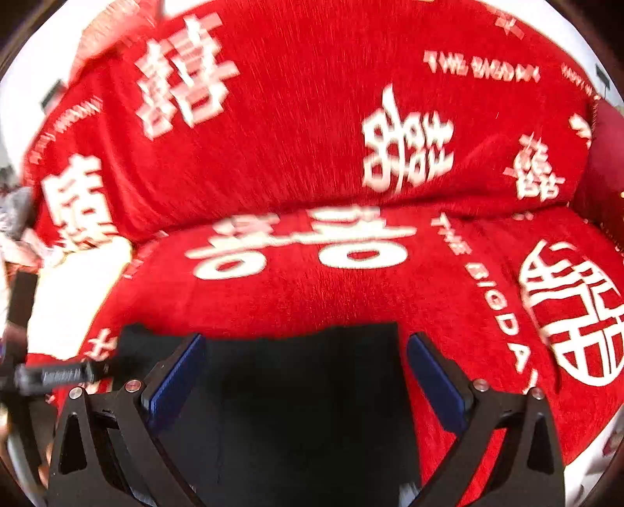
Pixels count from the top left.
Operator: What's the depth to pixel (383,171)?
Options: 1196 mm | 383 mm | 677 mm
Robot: 383 mm
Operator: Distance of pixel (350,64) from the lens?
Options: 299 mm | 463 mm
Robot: 299 mm
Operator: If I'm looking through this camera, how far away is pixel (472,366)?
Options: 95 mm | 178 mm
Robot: 178 mm
